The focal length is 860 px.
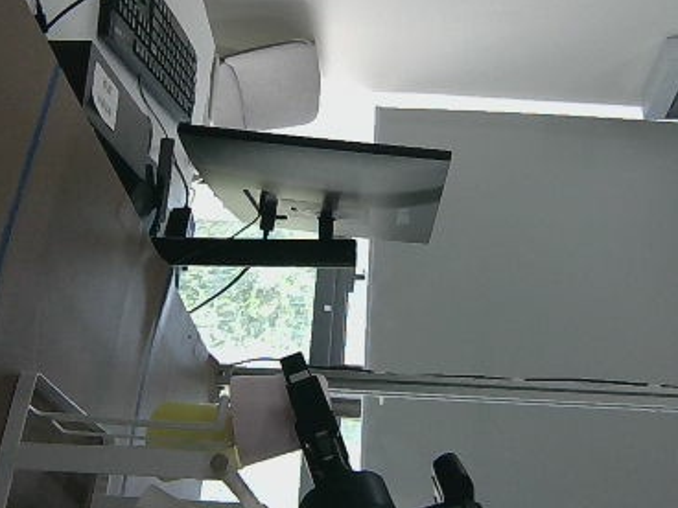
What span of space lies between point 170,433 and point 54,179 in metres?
0.234

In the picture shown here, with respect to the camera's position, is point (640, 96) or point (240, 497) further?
point (640, 96)

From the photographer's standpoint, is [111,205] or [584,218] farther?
[584,218]

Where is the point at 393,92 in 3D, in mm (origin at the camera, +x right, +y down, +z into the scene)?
(177, -527, 2783)

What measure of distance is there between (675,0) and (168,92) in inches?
61.78

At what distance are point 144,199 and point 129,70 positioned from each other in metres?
0.187

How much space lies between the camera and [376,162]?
985 millimetres

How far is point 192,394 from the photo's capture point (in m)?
1.241

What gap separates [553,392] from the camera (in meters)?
1.342

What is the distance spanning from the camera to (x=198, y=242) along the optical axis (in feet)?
3.999

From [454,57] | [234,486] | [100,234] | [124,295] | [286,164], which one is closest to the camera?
[234,486]

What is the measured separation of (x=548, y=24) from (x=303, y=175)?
5.292ft

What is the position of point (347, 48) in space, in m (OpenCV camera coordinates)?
(0.025, -0.625, 2.585)

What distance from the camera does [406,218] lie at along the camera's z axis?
1.214 metres

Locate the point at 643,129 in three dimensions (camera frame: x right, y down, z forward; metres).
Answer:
(0.993, -0.406, 2.808)

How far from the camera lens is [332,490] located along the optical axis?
2.087ft

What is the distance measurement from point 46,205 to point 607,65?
7.259 feet

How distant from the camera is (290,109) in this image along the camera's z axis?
264.0 centimetres

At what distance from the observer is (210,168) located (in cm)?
108.0

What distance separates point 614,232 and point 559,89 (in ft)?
1.587

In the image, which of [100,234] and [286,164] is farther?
[286,164]

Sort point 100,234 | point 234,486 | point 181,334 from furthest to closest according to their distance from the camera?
1. point 181,334
2. point 100,234
3. point 234,486

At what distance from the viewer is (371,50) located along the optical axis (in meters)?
2.586
